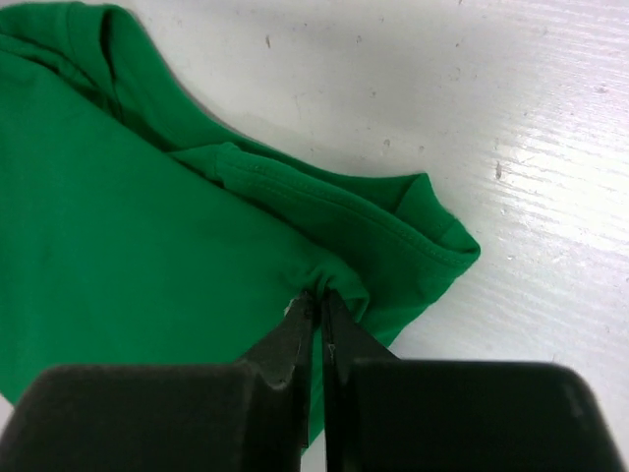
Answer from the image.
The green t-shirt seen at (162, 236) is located 8.2 centimeters from the end effector's fingertips.
